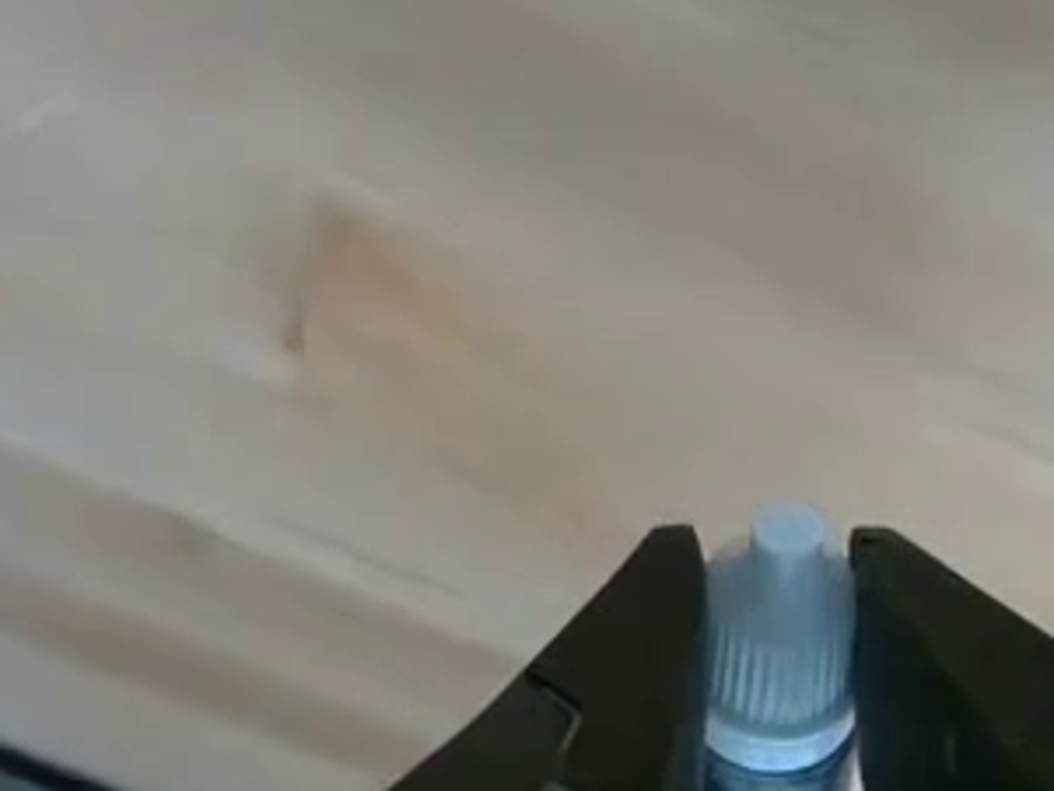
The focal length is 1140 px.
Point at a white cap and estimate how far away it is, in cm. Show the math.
Position in the image: (782, 600)
Opposite edges: (780, 505), (780, 771)
Apparent size = 771 − 505 = 266 px
Actual size ≈ 2.4 cm
Distance = focal length × actual size ÷ apparent size = 1140 × 2.4 ÷ 266 = 10.3 cm
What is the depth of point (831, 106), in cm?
12.8
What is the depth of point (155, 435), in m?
0.201
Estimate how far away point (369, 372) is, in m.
0.176
